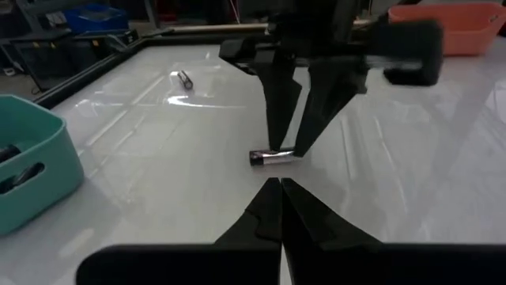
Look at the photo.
[request] depth of point x=87, y=59
Give it in cm.
[reply] Somewhere near 221.5 centimetres.
[request] Using depth, how far is the silvery battery seen at x=272, y=157 from point x=263, y=64 in cm?
[reply] About 8.6 centimetres.
[request] please estimate depth for point x=183, y=141
Give it in cm.
[reply] 29.0 centimetres, roughly.
[request] Which object lies further away from the lens, the silvery battery seen at x=272, y=157 or point x=45, y=49?
[reply] Point x=45, y=49 is further.
[request] Looking at this photo, is point x=310, y=54 farther from the camera than point x=241, y=173? Write 1 for yes and 0 for no.
[reply] 0
[request] Can you tell how far point x=313, y=173 is from the camera in cm?
[reply] Estimated at 23.7 centimetres.
[request] So how far away from us is point x=263, y=64 in this picture in cm?
[reply] Around 21.8 centimetres.
